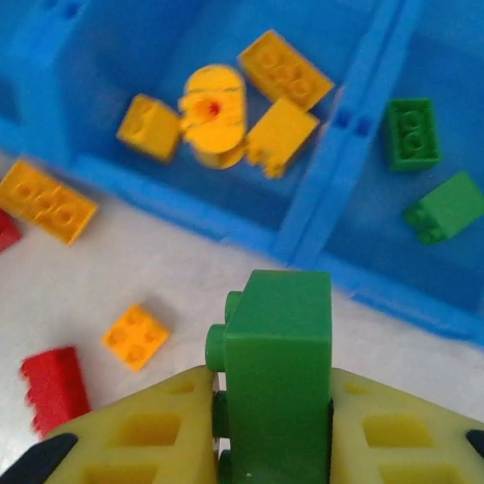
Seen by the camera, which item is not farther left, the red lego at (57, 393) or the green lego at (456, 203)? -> the green lego
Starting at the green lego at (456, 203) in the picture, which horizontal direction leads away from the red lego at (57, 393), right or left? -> right
